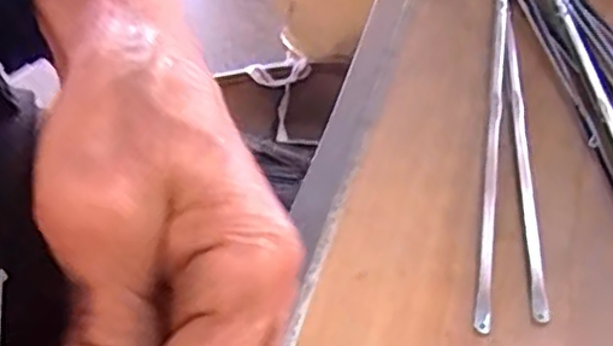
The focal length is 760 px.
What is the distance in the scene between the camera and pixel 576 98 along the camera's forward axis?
295 millimetres

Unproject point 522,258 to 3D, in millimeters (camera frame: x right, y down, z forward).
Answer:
(72, 29, 251)

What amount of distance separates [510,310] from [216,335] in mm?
111

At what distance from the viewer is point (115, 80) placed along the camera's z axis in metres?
0.195

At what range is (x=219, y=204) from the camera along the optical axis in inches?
7.14

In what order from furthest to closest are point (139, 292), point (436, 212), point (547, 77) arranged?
point (547, 77) → point (436, 212) → point (139, 292)

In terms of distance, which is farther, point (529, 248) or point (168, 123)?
point (529, 248)

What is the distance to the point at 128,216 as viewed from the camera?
177mm

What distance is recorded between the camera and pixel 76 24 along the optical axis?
22.1cm

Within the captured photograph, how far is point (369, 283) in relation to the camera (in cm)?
25.5

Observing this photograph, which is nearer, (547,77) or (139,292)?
(139,292)

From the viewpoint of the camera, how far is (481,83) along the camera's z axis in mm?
302

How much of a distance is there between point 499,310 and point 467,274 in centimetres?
1.6

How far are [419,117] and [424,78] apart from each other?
0.065 feet

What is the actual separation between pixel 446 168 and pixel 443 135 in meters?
0.016

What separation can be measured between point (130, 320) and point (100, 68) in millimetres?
66

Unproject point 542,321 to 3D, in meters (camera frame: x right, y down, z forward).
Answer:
(0.074, 0.047, 0.237)

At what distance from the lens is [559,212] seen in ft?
0.871

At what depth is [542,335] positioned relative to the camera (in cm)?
23.6

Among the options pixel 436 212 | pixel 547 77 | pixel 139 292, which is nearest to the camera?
pixel 139 292

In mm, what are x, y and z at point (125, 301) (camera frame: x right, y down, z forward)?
(-43, 31, 183)

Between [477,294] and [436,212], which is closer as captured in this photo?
[477,294]
